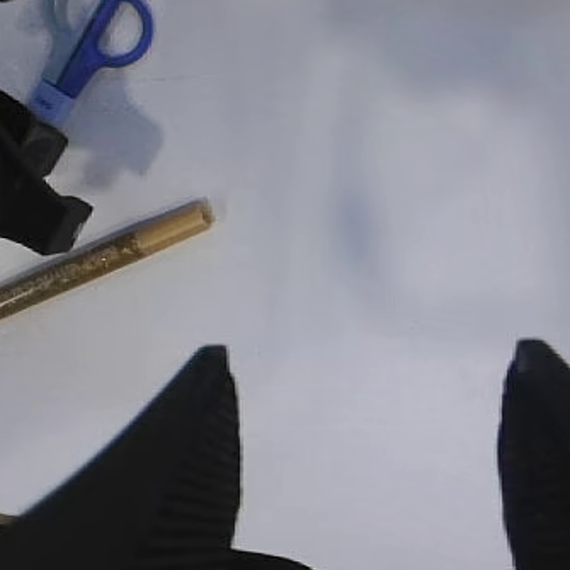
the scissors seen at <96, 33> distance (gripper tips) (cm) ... 31
